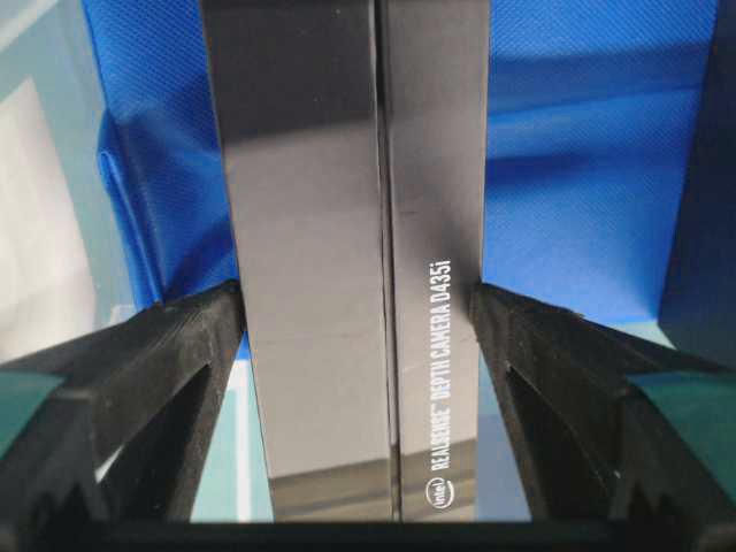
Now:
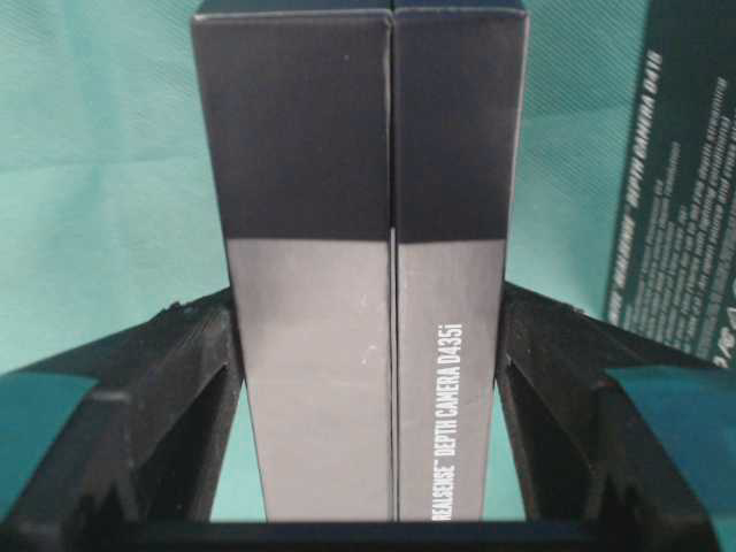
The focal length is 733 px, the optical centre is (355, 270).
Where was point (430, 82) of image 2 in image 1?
out of view
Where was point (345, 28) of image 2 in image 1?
out of view
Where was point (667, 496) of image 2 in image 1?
on the gripper
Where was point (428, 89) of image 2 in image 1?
out of view
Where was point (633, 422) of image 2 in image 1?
on the gripper
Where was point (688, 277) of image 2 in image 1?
out of view
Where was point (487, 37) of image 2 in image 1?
out of view
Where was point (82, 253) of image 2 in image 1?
out of view
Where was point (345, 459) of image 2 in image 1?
out of view
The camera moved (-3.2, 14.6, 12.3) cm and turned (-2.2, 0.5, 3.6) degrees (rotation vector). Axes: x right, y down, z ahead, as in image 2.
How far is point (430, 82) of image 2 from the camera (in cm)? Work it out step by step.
In image 1: out of view, so can't triangulate
Depth ≈ 12.4 cm
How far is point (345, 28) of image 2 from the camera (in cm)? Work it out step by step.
In image 1: out of view, so can't triangulate
Depth ≈ 11.9 cm
